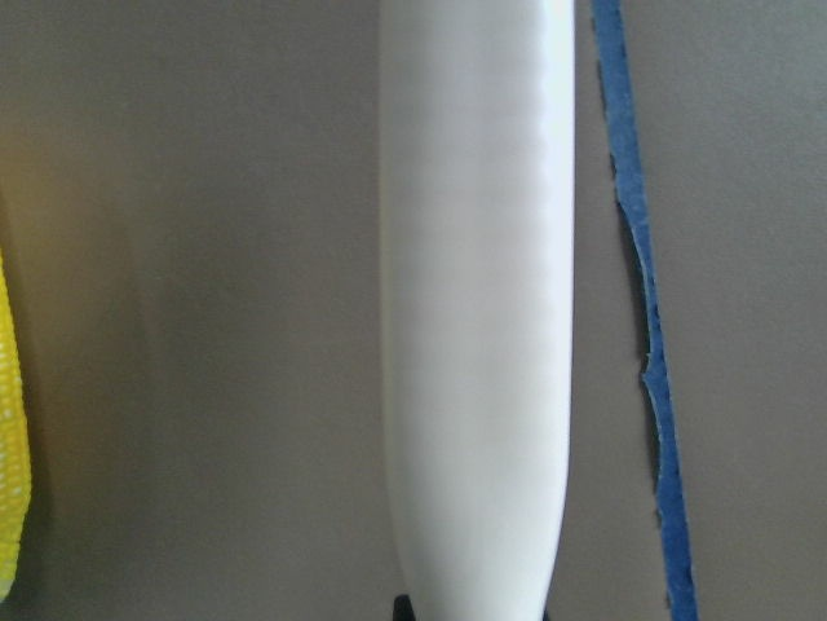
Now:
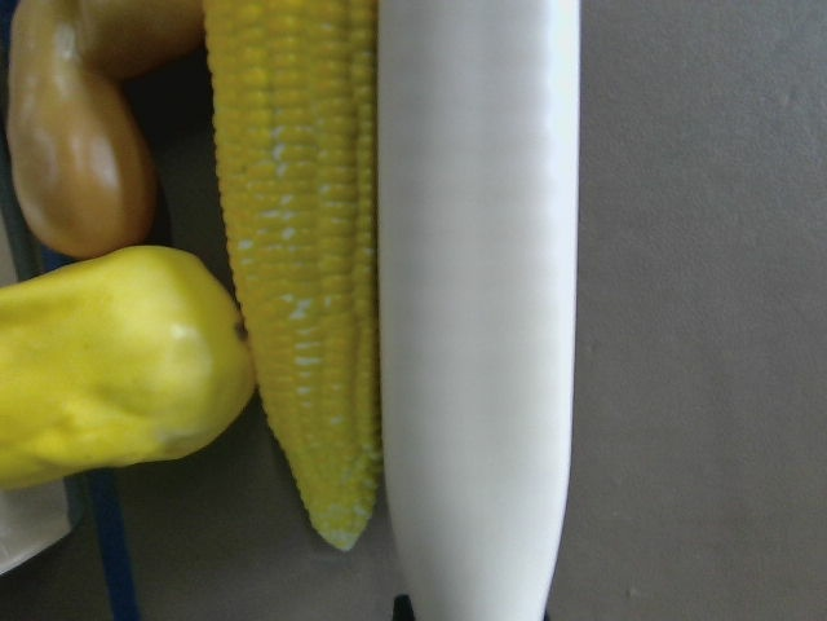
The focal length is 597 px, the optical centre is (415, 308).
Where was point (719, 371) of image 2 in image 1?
[154, 470]
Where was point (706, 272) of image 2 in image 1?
[135, 397]
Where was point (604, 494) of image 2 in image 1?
[86, 560]
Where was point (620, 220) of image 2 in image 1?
[72, 360]
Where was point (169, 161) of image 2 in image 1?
out of view
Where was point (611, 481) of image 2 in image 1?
[90, 550]
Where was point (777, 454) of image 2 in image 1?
[203, 531]
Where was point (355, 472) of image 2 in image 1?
out of view
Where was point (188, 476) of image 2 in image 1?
out of view
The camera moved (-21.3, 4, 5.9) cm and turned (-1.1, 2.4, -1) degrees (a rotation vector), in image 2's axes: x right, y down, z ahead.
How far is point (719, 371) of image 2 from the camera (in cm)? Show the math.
Same point in image 1: (154, 470)
Lens distortion: small
With the camera's turn undone = (154, 470) rotated by (1.1, -2.4, 1) degrees = (122, 456)
Shift in x = 122 - 719 = -597 px
Pixels from centre = 122 - 415 = -293 px
Depth = (focal length * move right - pixels from centre * move ahead) / shift = (597 * (-21.3) - (-293) * 5.9) / (-597) = (-12716.1 - (-1728.7)) / (-597) = -10987.4 / (-597) = 18.4 cm
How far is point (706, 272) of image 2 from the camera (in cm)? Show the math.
Same point in image 1: (135, 397)
Lens distortion: small
With the camera's turn undone = (135, 397) rotated by (1.1, -2.4, 1) degrees = (103, 382)
Shift in x = 103 - 706 = -603 px
Pixels from centre = 103 - 415 = -312 px
Depth = (focal length * move right - pixels from centre * move ahead) / shift = (597 * (-21.3) - (-312) * 5.9) / (-603) = (-12716.1 - (-1840.8)) / (-603) = -10875.3 / (-603) = 18.0 cm
